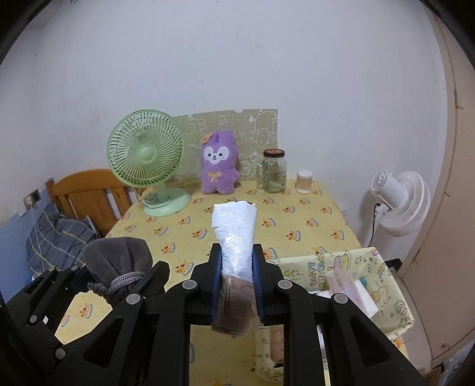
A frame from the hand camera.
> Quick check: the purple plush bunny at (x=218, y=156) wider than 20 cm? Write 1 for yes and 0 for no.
0
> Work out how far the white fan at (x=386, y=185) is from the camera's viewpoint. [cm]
About 49.4 cm.
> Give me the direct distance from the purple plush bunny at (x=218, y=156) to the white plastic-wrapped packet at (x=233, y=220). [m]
About 0.510 m.
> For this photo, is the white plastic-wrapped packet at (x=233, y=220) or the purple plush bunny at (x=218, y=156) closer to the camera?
The white plastic-wrapped packet.
